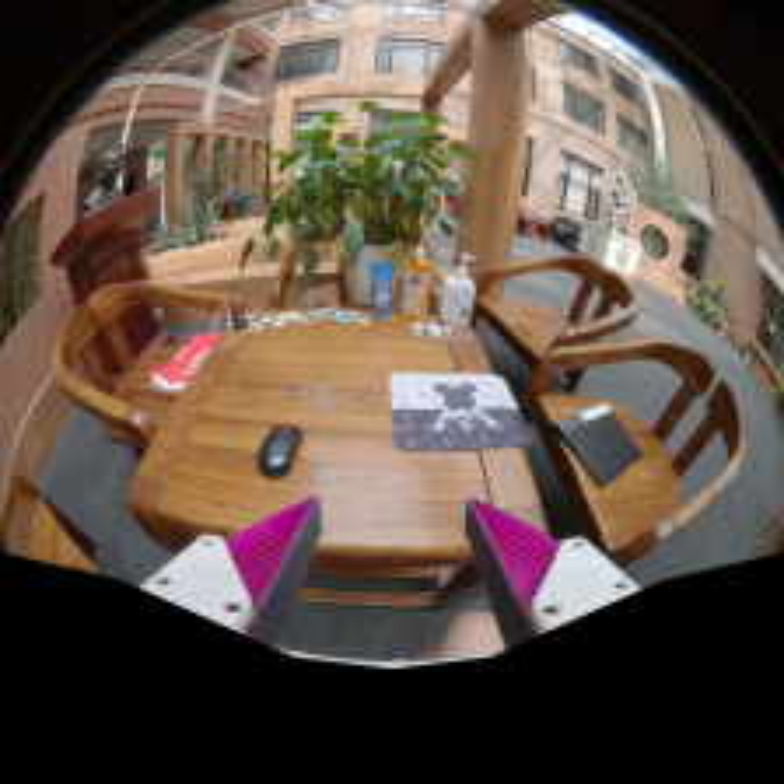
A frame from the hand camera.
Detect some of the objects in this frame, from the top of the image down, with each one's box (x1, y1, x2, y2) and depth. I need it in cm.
1. green potted plant: [262, 112, 480, 304]; 102.7 cm
2. white pump bottle: [441, 252, 476, 326]; 77.1 cm
3. wooden chair: [472, 256, 640, 371]; 122.7 cm
4. blue tube: [371, 262, 396, 322]; 75.0 cm
5. red and white bag: [150, 332, 224, 396]; 72.8 cm
6. gray mouse pad: [388, 374, 532, 452]; 55.8 cm
7. black notebook: [553, 402, 640, 486]; 70.7 cm
8. black computer mouse: [259, 424, 304, 480]; 43.4 cm

